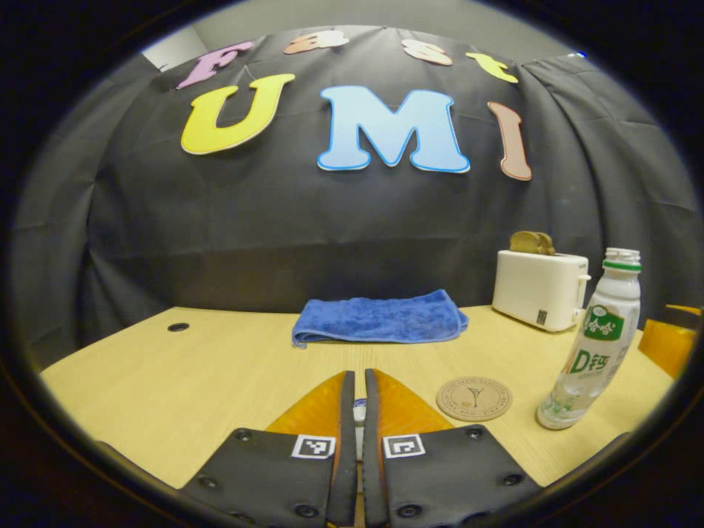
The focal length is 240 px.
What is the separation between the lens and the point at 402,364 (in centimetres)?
33.4

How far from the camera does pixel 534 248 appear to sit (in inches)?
15.31

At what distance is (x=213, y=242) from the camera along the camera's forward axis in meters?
0.537

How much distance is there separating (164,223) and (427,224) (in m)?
0.720

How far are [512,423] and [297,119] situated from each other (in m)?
0.818

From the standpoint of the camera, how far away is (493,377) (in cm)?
25.6

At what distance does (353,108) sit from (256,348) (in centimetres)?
71.0

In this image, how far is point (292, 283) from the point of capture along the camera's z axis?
567 millimetres

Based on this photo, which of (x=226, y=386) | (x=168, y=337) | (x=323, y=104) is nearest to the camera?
(x=226, y=386)

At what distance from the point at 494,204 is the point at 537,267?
0.262 metres

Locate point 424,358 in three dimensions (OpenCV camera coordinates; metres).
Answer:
(0.120, 0.177, 0.345)

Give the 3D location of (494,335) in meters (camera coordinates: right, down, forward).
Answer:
(0.289, 0.162, 0.392)

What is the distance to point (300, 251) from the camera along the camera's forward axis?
0.553 meters

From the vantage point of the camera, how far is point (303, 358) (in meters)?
0.364

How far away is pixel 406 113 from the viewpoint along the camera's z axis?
0.519m

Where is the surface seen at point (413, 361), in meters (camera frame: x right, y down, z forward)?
(0.100, 0.179, 0.340)

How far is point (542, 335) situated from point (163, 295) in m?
1.005

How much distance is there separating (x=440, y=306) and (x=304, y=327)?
0.296 m

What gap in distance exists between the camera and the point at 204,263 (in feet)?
1.789

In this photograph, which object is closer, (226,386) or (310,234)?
(226,386)

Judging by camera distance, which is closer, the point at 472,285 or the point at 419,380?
the point at 419,380

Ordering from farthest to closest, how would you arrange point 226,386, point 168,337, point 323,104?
point 323,104, point 168,337, point 226,386

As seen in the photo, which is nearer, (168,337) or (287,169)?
(168,337)
